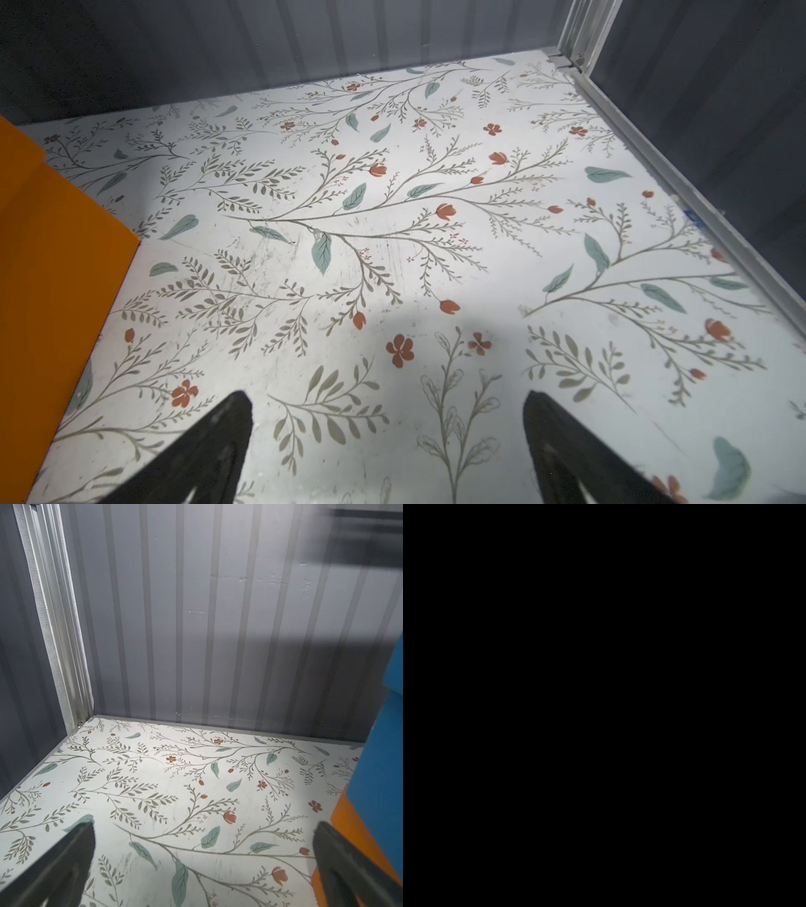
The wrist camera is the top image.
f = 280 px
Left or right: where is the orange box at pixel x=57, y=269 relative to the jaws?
It's left for the orange box at pixel x=57, y=269.
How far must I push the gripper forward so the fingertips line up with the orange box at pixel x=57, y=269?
3.2 in from the fingertips.
